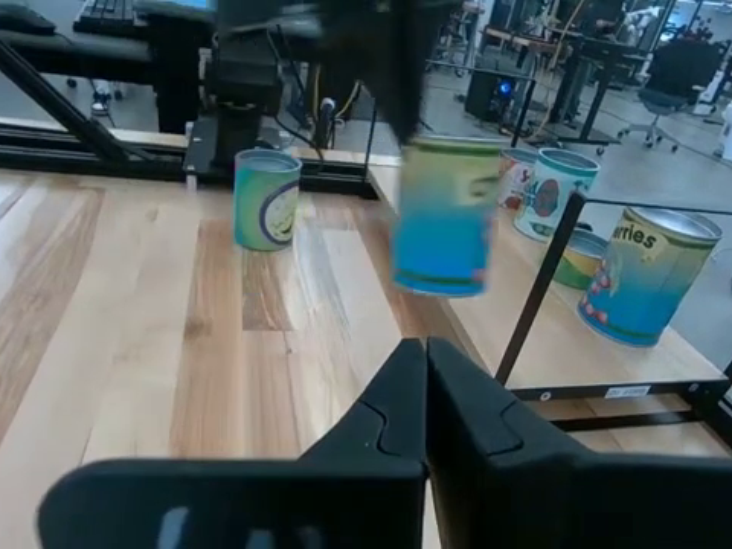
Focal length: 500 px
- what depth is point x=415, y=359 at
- 90 mm
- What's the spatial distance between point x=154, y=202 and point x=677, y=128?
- 5564 mm
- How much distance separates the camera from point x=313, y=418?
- 329 mm
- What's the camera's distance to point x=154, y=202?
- 561 mm
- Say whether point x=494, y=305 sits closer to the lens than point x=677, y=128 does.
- yes
